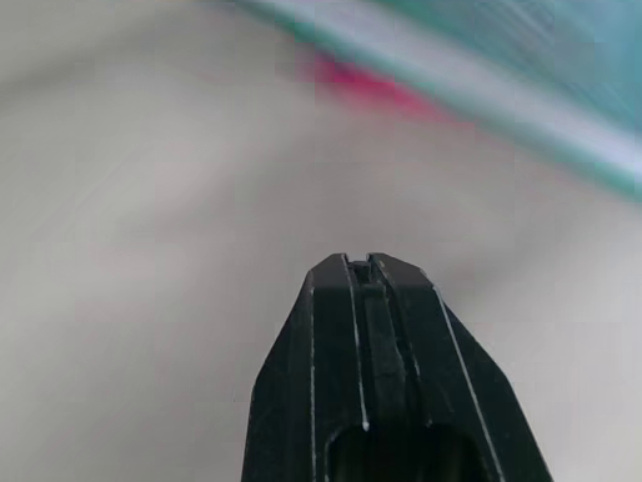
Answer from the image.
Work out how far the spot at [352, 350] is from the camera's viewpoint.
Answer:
6.5cm
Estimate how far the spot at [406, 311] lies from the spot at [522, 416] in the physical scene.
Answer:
1.9cm
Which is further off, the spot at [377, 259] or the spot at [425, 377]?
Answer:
The spot at [377, 259]
